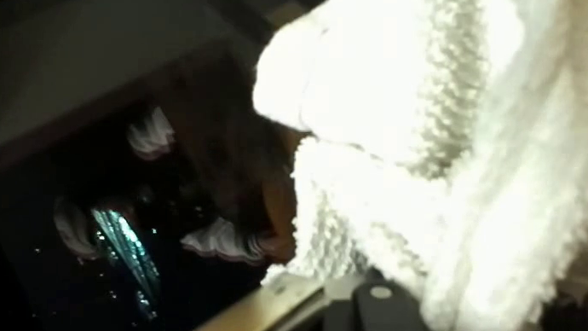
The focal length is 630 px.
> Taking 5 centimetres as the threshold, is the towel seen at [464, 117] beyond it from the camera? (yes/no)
Yes
